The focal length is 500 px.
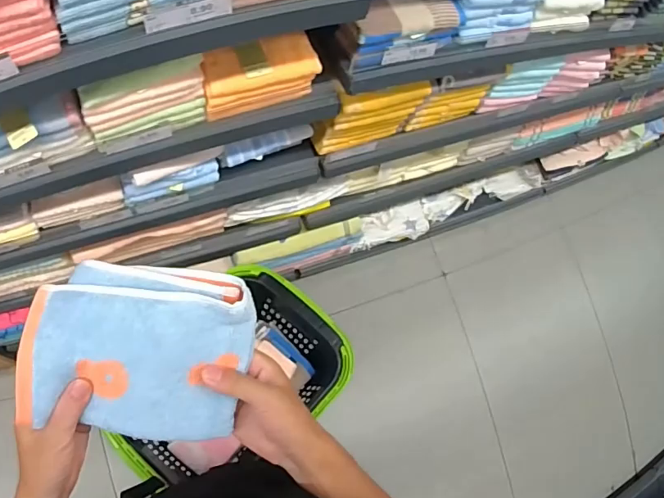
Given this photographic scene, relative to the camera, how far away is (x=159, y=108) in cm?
64.4

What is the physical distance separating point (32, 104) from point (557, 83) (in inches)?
43.99

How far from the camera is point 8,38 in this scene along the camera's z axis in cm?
40.8

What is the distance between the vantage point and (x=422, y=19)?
0.70 m

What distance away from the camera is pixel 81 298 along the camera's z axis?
1.116ft

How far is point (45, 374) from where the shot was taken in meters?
0.32

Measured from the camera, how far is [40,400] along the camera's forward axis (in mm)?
320

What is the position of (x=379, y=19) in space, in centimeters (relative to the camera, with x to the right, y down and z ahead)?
(8.4, -32.4, 67.3)

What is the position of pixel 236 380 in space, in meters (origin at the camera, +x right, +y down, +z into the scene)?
(-0.070, 0.101, 0.372)

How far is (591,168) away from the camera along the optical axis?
1823 millimetres

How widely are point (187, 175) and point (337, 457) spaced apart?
22.68 inches

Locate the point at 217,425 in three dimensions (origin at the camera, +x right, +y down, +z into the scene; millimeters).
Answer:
(-87, 144, 382)

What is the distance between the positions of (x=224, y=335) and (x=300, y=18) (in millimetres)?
441

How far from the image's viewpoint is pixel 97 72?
55.0 centimetres

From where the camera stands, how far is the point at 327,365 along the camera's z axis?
1.18 meters
